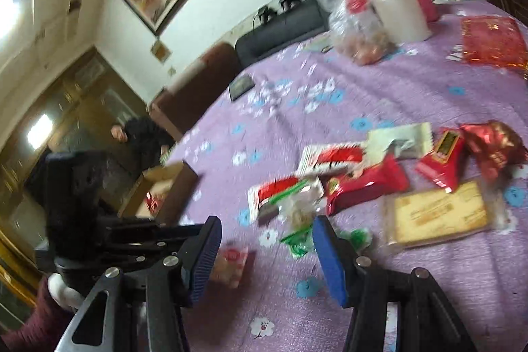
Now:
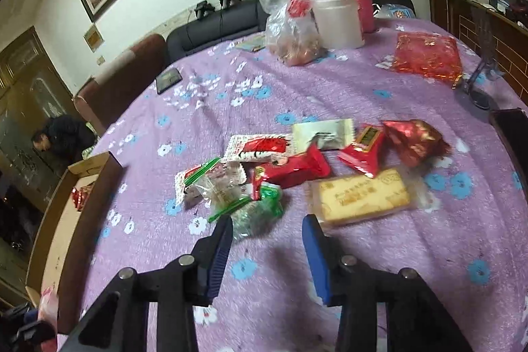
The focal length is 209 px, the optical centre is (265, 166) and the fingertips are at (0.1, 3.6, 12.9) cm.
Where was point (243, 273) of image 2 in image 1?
[307, 291]
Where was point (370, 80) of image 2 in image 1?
[444, 76]
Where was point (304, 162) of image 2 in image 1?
[379, 174]
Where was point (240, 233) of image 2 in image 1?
[310, 250]
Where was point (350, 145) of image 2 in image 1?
[428, 153]
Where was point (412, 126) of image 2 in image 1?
[491, 130]
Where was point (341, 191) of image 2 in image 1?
[417, 209]
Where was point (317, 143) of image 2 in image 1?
[394, 152]
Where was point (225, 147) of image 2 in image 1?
[300, 157]
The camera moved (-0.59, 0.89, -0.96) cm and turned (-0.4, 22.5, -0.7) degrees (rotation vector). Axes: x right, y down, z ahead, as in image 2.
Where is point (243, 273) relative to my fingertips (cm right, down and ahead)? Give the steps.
Match in image 1: (307, 291)
Lens distortion: too large to triangulate
Depth by eye ≈ 13.7 cm
Right of the camera ≈ -1.6 cm
Down from the camera ≈ 7.7 cm
From the fingertips = (right, down, depth) - fingertips = (-1.6, 7.7, 13.7) - (0.1, 3.6, 12.9) = (-1.7, 4.1, 0.8) cm
Would closing now pinch that exact spot? no
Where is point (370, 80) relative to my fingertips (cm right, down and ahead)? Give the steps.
Match in image 1: (444, 76)
Lens distortion: too large to triangulate
Depth by eye ≈ 22.9 cm
Right of the camera ≈ 13.5 cm
Down from the camera ≈ -11.1 cm
From the fingertips = (right, down, depth) - fingertips = (13.5, -11.1, 22.9) - (0.1, 3.6, 12.9) = (13.4, -14.7, 10.0) cm
Would closing now pinch that exact spot? no
